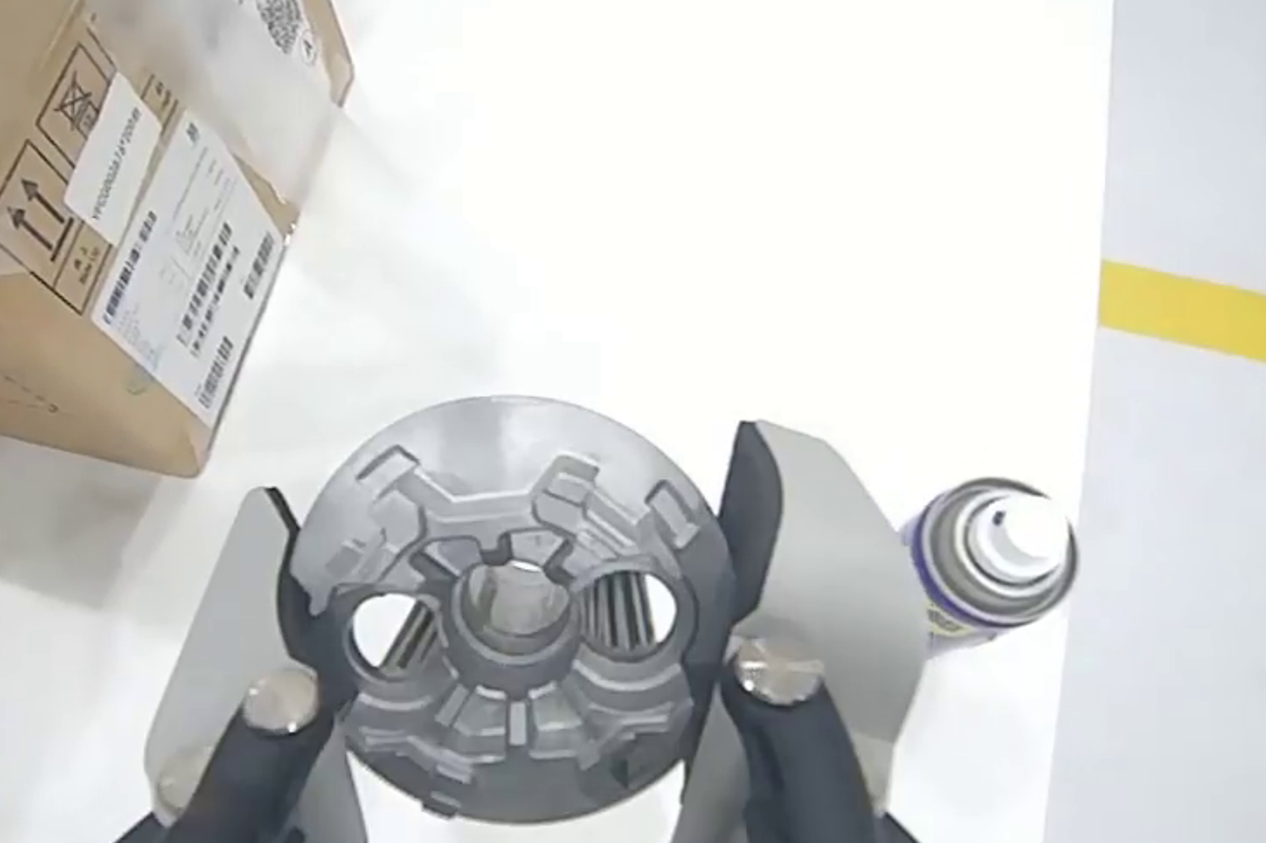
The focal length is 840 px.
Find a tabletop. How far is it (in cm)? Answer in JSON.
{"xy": [678, 144], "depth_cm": 39.5}
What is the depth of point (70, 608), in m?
0.355
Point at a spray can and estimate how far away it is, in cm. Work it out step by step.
Location: (988, 559)
Endpoints: (973, 479), (1015, 627)
Apparent span = sqrt((1015 - 973)**2 + (627 - 479)**2) = 154 px
Real span ~ 4.3 cm
Depth = focal length * real span / apparent span = 840 * 4.3 / 154 = 23.5 cm
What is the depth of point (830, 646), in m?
0.091
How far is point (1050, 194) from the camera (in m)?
0.371
